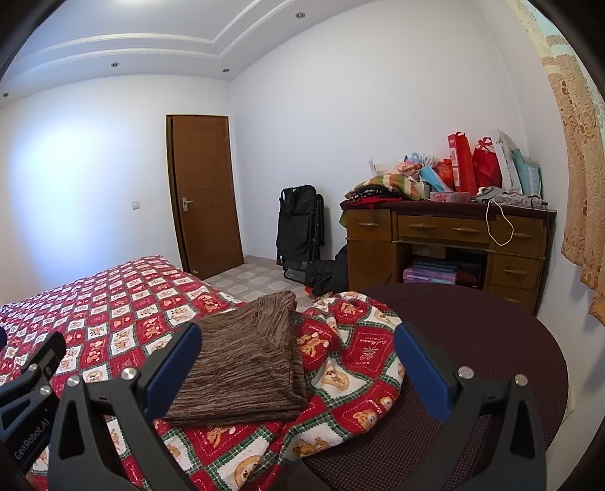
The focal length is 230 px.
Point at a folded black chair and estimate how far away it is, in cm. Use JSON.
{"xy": [299, 227], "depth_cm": 216.3}
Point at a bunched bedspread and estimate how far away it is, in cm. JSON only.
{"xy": [352, 340], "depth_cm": 39.3}
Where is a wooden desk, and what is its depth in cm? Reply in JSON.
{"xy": [446, 234], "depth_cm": 93.4}
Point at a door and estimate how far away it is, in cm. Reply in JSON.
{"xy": [204, 193], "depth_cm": 261.6}
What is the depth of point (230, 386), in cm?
26.4
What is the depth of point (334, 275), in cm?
173.6
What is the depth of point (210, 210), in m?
2.71
